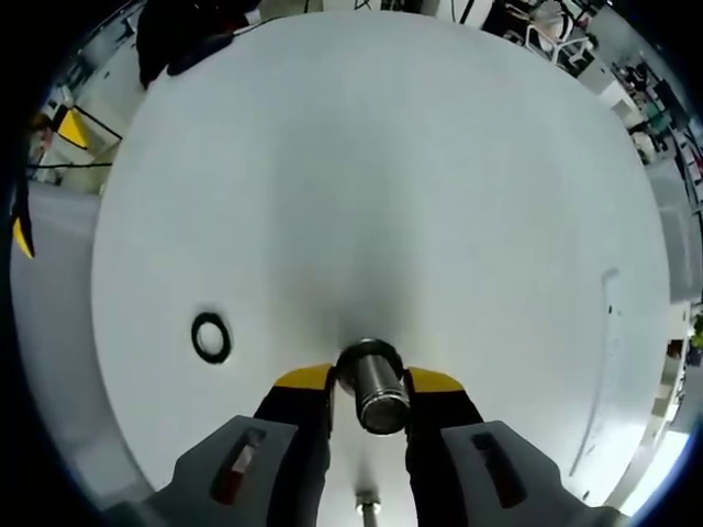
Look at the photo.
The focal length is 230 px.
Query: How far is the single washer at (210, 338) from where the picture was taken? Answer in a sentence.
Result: Judging by eye, the single washer at (210, 338) is 12.7 centimetres from the camera.
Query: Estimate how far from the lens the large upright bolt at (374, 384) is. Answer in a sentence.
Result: Measured from the camera, the large upright bolt at (374, 384) is 8.0 centimetres away.
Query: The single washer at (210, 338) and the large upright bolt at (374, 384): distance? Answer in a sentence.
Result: The distance from the single washer at (210, 338) to the large upright bolt at (374, 384) is 11.4 centimetres.
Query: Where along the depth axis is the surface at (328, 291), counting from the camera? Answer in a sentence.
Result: From the lens, the surface at (328, 291) is about 13.4 centimetres away.
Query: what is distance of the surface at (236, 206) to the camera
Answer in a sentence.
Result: Looking through the camera, the surface at (236, 206) is about 13.9 centimetres away.
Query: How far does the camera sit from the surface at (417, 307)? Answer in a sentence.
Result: Looking through the camera, the surface at (417, 307) is about 13.5 centimetres away.
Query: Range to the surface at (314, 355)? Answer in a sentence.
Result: From where the picture was taken, the surface at (314, 355) is about 12.9 centimetres away.
